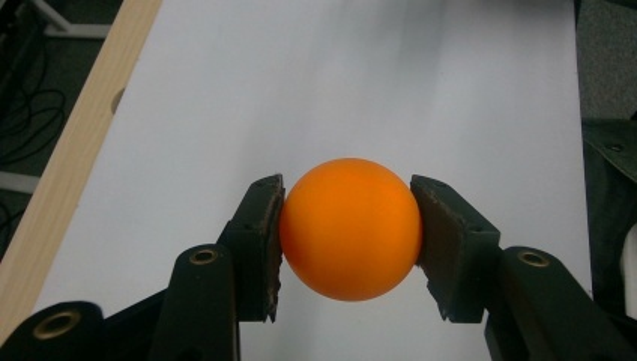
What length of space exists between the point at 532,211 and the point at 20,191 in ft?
5.582

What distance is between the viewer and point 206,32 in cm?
41.9

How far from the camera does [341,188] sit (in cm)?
7.7

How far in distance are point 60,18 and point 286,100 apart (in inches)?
69.72

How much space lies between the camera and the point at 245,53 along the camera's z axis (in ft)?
1.296

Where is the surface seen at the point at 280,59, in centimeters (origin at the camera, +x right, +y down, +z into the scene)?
(-4.5, -14.2, 38.2)

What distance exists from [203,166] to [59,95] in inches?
61.22

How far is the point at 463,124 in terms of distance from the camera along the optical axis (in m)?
0.312

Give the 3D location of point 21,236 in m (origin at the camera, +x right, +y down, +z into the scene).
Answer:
(-0.363, 0.069, 0.396)

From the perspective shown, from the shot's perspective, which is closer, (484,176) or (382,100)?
(484,176)

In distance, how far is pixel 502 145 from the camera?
0.978 feet

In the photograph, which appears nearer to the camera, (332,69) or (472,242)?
(472,242)

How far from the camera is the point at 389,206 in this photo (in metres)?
0.075

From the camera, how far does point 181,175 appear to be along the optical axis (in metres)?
0.356

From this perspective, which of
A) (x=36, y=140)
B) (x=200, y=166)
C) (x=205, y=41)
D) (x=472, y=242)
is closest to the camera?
(x=472, y=242)

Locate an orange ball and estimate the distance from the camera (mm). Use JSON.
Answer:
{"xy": [349, 229], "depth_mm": 72}

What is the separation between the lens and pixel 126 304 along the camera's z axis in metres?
0.319
